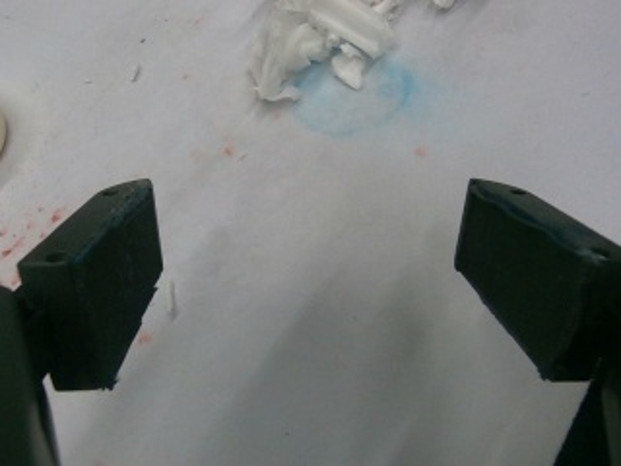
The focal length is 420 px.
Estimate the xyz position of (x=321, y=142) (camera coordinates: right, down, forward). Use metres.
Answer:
(0.004, -0.033, 0.155)

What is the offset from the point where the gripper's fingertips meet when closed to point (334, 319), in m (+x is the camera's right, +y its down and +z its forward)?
(0.008, 0.030, 0.017)

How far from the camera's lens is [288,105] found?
16.6 cm

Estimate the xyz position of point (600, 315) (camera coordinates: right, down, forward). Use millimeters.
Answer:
(49, 14, 73)

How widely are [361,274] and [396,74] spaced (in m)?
0.081

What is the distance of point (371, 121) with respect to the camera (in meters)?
0.154

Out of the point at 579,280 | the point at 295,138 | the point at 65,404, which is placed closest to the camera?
the point at 579,280

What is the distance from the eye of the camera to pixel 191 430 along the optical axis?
0.119 m

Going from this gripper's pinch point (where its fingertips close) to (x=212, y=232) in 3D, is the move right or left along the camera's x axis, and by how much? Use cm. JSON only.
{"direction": "left", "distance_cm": 3.4}

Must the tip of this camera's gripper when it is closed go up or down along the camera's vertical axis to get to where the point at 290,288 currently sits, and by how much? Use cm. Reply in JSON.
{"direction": "down", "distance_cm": 2.2}

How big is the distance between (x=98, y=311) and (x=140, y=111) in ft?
0.437

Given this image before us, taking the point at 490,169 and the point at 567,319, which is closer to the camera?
the point at 567,319

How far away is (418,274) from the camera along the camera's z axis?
0.126m

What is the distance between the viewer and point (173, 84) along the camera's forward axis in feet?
0.617

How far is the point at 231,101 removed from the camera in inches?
6.87

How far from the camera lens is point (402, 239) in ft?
0.431

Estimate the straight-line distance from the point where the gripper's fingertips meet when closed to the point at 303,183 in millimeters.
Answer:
43

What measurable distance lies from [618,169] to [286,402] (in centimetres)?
11.7

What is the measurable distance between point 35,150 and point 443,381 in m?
0.197

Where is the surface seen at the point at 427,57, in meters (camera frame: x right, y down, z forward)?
(0.044, -0.066, 0.161)

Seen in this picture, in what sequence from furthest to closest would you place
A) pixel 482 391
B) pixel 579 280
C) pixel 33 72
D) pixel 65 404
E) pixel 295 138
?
pixel 33 72, pixel 295 138, pixel 65 404, pixel 482 391, pixel 579 280

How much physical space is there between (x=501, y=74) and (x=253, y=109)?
9.2cm

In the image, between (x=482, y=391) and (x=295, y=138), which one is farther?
(x=295, y=138)

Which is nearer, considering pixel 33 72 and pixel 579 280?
pixel 579 280

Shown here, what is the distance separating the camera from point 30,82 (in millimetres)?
216

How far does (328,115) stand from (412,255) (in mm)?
64

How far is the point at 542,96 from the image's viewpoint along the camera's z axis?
14.3 centimetres
